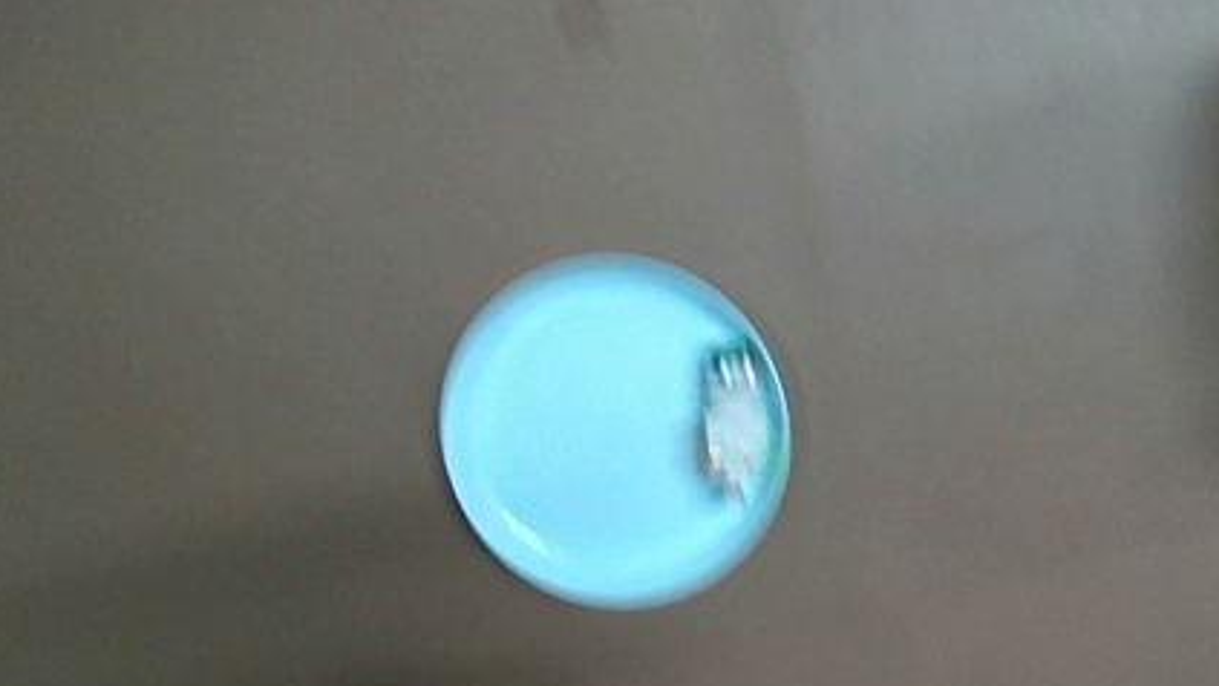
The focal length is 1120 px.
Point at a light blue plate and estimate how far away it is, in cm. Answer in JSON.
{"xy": [569, 407], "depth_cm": 60.8}
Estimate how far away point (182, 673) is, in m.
0.635
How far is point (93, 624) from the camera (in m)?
0.628
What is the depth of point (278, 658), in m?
0.635
